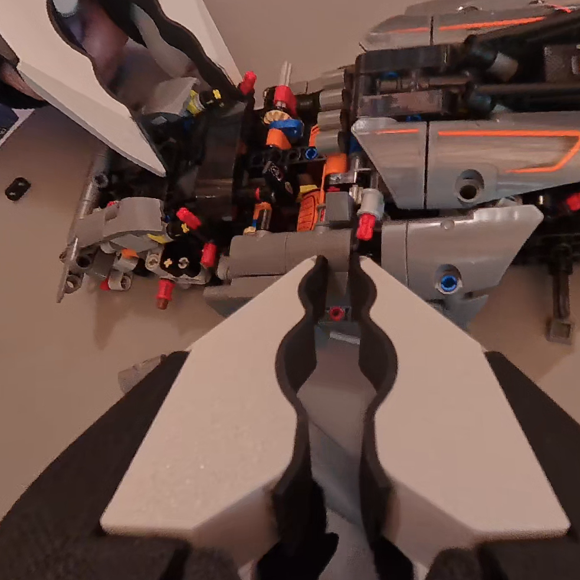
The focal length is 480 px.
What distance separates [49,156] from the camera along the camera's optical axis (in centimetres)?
32.2

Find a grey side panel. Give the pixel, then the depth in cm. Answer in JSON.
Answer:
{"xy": [477, 248], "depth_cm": 13.2}

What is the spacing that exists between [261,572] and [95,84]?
7.83 inches

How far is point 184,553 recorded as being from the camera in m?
0.062

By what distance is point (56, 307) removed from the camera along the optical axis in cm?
27.1

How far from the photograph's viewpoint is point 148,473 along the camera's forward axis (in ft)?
0.236

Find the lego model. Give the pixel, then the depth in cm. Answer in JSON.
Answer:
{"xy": [475, 163], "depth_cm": 12.9}

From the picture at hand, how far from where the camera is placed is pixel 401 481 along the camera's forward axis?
0.221ft

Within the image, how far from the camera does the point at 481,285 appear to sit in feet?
0.453

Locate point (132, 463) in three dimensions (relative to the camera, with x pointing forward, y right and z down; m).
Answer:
(0.074, -0.023, 0.026)

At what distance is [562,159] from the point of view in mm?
121

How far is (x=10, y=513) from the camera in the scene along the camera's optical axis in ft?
0.224

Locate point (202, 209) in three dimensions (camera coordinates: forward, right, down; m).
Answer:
(0.193, -0.033, -0.031)
